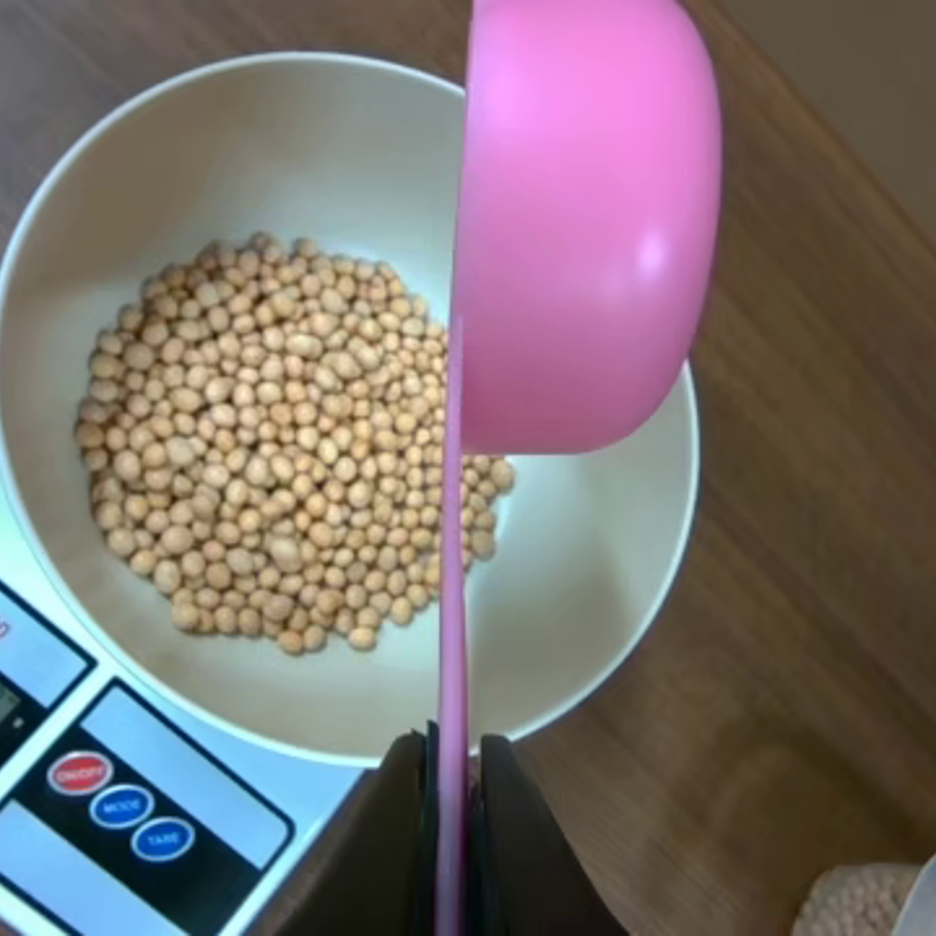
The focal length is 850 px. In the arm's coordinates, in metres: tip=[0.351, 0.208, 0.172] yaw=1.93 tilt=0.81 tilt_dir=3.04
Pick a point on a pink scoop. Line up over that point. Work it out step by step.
Pink scoop: pixel (594, 133)
Going straight down, the gripper lands at: (280, 744)
Gap right in the image ≈ 0.008 m
Gap up in the image ≈ 0.072 m
Image right, in the arm's axes = (cos(yaw), sin(yaw)) = (cos(1.93), sin(1.93)) = (-0.352, 0.936)
Image up, in the arm's axes = (-sin(yaw), cos(yaw)) = (-0.936, -0.352)
Move = gap right · image right + gap up · image up = 0.008 · (-0.352, 0.936) + 0.072 · (-0.936, -0.352) = (-0.070, -0.018) m
Target = tip + move = (0.351, 0.208) + (-0.070, -0.018) = (0.281, 0.190) m
Distance to move = √((-0.070)² + (-0.018)²) = 0.072 m
Lined up before the move (within 0.02 m)? 0.072 ≥ 0.02, so no
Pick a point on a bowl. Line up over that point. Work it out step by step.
Bowl: pixel (292, 144)
Going straight down, the gripper lands at: (280, 744)
Gap right in the image ≈ -0.001 m
Gap up in the image ≈ 0.150 m
Image right, in the arm's axes = (cos(yaw), sin(yaw)) = (cos(1.93), sin(1.93)) = (-0.352, 0.936)
Image up, in the arm's axes = (-sin(yaw), cos(yaw)) = (-0.936, -0.352)
Move = gap right · image right + gap up · image up = -0.001 · (-0.352, 0.936) + 0.150 · (-0.936, -0.352) = (-0.140, -0.054) m
Target = tip + move = (0.351, 0.208) + (-0.140, -0.054) = (0.211, 0.154) m
Distance to move = √((-0.140)² + (-0.054)²) = 0.150 m
Lined up before the move (within 0.02 m)? 0.150 ≥ 0.02, so no
